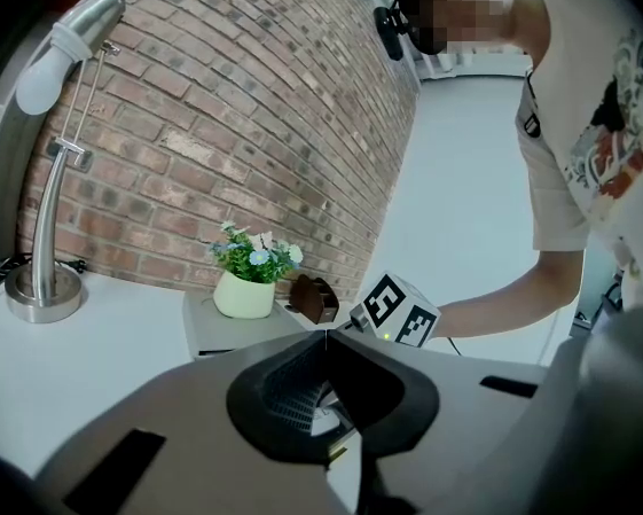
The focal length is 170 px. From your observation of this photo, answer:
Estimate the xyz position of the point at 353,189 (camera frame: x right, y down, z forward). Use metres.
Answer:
(0.147, -0.311, 0.757)

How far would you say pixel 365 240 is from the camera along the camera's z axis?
0.952m

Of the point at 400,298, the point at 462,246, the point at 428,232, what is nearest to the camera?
the point at 400,298

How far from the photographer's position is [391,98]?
0.759 meters

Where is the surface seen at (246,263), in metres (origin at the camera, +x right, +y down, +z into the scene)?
(-0.142, 0.012, 0.319)

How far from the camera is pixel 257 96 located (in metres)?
0.357

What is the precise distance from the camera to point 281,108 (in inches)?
16.34

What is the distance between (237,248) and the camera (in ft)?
1.024

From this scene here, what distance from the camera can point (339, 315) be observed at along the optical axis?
72.3cm

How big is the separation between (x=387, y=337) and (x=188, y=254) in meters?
0.471

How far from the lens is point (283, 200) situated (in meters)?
0.532

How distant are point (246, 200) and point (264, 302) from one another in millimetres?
286

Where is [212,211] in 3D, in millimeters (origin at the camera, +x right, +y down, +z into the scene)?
(-281, -116, 397)

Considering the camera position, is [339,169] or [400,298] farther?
[339,169]

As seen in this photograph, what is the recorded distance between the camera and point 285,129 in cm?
45.2

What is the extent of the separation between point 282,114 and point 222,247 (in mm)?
434

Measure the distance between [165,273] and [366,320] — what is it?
1.543ft

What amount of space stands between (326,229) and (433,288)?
63.8 cm

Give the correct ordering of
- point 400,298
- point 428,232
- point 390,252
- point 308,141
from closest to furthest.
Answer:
point 400,298 < point 308,141 < point 428,232 < point 390,252

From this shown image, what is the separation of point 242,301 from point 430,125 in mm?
1524

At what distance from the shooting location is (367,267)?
1063 millimetres

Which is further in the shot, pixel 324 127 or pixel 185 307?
pixel 324 127
